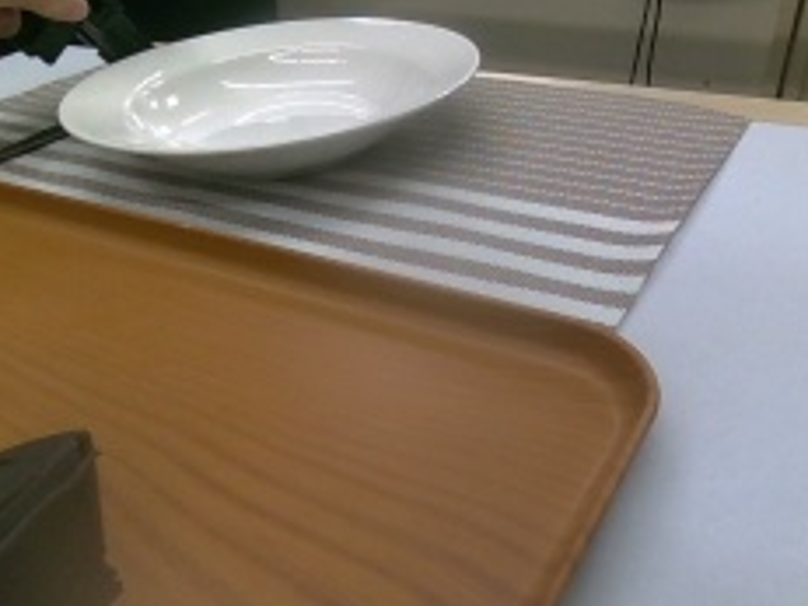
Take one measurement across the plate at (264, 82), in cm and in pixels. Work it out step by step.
Real size ≈ 19.3 cm
Opposite edges: (65, 129), (474, 70)
Apparent size = sqrt((474 - 65)^2 + (129 - 70)^2) = 413 px
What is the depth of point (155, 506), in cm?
19.7
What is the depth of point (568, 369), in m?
0.23
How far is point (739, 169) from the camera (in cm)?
33.4
